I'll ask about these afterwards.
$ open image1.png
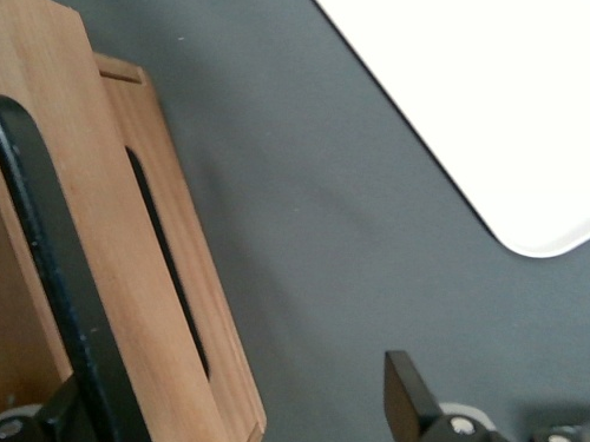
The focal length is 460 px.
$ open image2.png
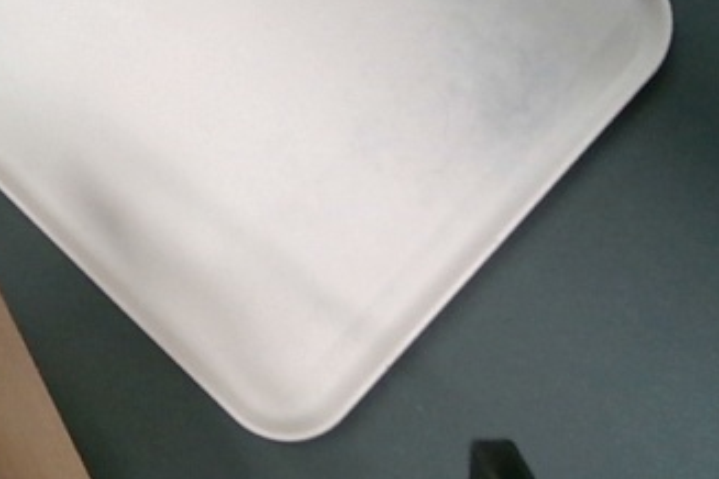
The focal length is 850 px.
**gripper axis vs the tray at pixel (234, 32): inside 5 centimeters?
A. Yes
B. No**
B

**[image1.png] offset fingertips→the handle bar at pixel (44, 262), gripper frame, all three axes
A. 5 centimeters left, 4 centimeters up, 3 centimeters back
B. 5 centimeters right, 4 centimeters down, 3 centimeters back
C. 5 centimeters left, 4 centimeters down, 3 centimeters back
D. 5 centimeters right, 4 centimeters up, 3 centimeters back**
A

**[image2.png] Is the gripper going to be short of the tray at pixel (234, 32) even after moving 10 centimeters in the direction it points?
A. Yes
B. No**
A

